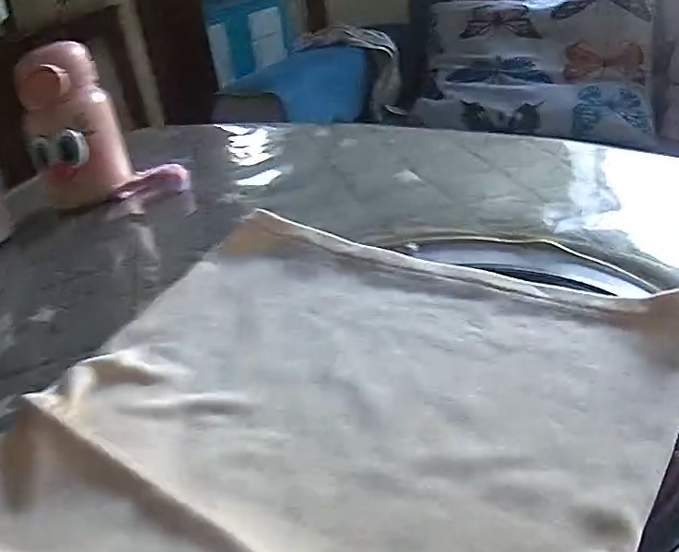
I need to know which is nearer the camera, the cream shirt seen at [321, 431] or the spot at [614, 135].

The cream shirt seen at [321, 431]

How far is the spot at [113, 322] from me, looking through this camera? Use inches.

Approximately 15.9 in

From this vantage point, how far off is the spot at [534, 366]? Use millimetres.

Approximately 307 mm

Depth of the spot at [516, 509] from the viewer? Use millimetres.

Approximately 235 mm

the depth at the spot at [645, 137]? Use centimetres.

Approximately 150.0 cm

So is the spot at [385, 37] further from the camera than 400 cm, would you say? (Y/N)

N

